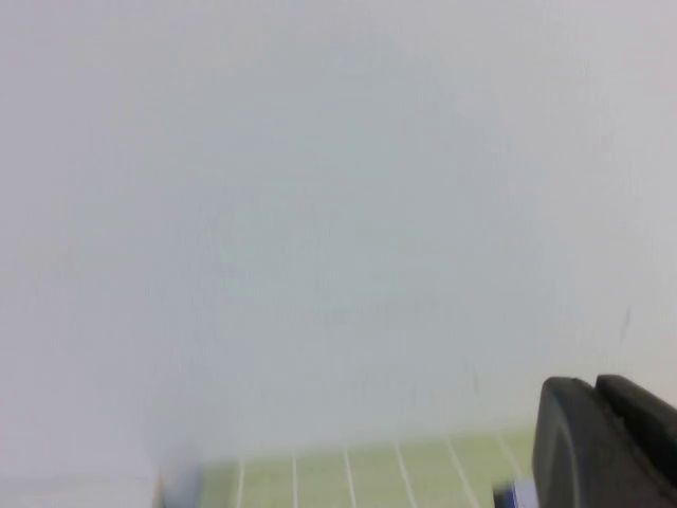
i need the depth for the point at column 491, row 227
The depth of the point at column 491, row 227 is 538 millimetres.
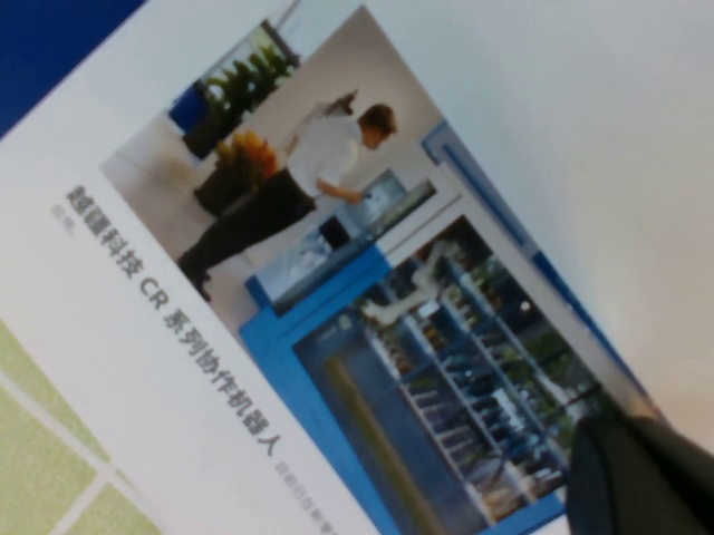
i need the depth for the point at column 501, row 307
The depth of the point at column 501, row 307 is 119 millimetres.
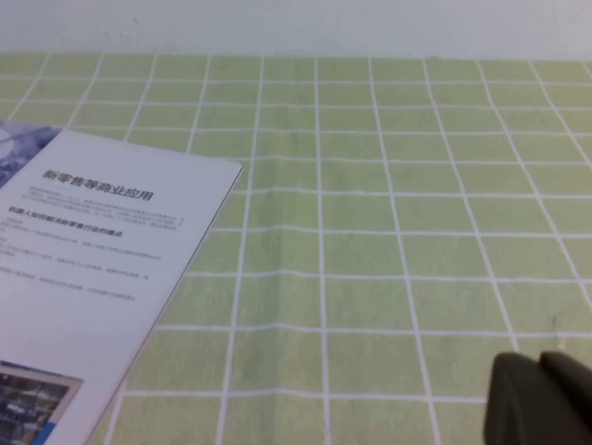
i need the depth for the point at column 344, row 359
The depth of the point at column 344, row 359 is 301 millimetres.
